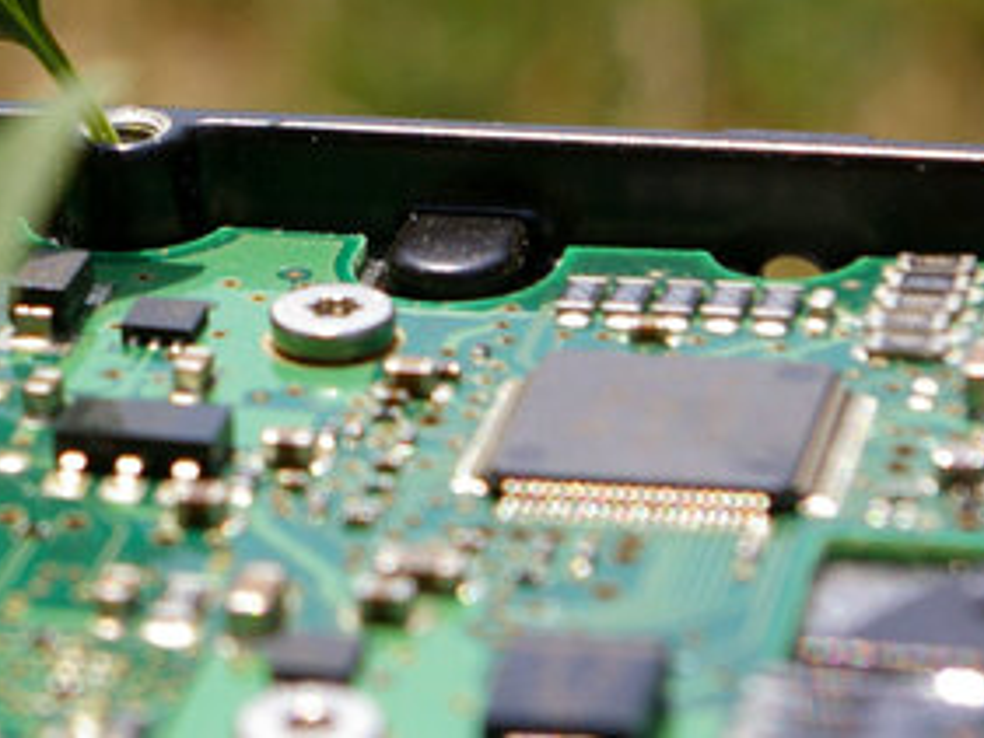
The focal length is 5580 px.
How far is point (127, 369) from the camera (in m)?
0.21
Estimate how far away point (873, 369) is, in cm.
20.5
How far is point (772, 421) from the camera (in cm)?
20.0
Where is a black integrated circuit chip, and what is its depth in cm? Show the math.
Location: (670, 424)
Endpoints: (499, 431), (835, 421)
Size in pixels = sqrt((835 - 499)^2 + (431 - 421)^2) = 336 px
True size: about 1.2 cm
Distance from the camera = focal length * true size / size in pixels = 5580 * 1.2 / 336 = 19.9 cm
